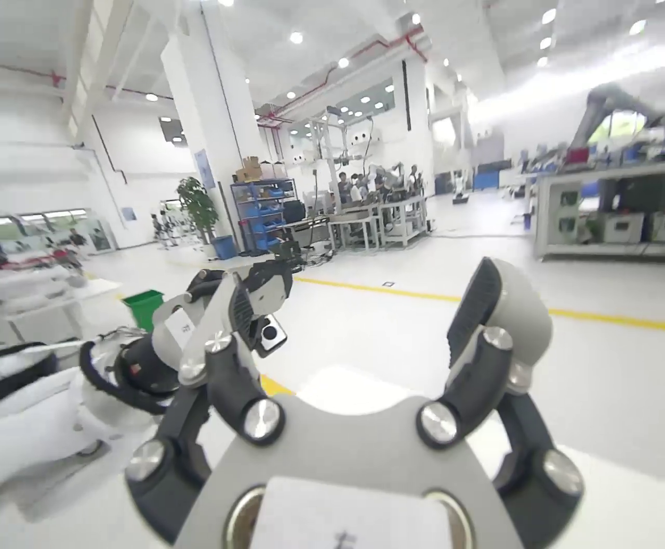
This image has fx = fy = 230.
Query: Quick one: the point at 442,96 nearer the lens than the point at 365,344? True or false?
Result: False
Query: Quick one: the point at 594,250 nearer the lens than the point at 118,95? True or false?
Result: True
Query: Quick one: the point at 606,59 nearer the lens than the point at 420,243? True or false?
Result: False
